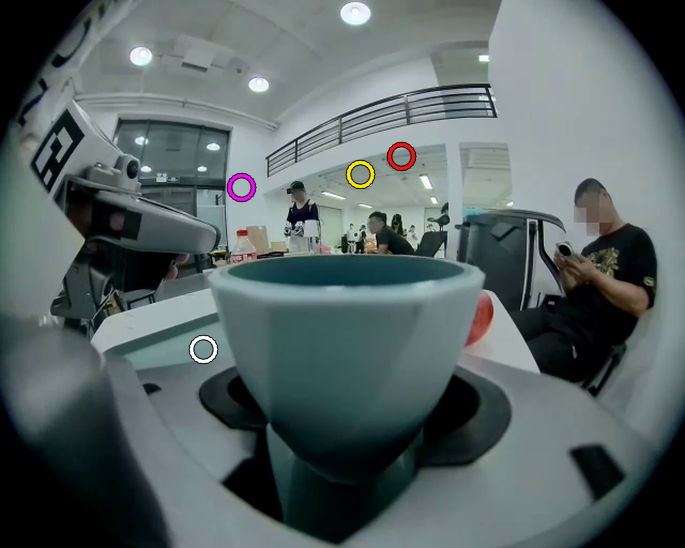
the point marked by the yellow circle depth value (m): 3.8
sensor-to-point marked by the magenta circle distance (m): 4.3
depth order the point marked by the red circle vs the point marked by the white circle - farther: point marked by the red circle
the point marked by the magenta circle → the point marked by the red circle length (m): 4.7
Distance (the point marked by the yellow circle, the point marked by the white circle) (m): 4.5
